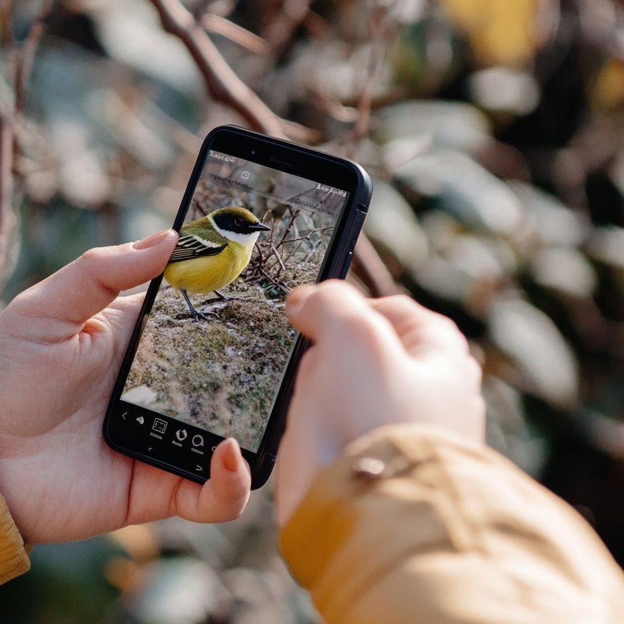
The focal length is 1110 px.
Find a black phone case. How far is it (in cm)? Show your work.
Location: (327, 271)
Endpoints: (175, 473), (327, 155)
Size in pixels = √((327 − 175)² + (473 − 155)²) = 352 px
Real size ≈ 14.2 cm
Depth = focal length × real size / size in pixels = 1110 × 14.2 / 352 = 44.8 cm
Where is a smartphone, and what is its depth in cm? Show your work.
Location: (233, 302)
Endpoints: (163, 469), (300, 146)
Size in pixels = √((300 − 163)² + (469 − 146)²) = 351 px
Real size ≈ 14.5 cm
Depth = focal length × real size / size in pixels = 1110 × 14.5 / 351 = 45.9 cm
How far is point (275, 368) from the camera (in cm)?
44.8
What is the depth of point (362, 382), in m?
0.344
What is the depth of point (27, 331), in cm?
45.3
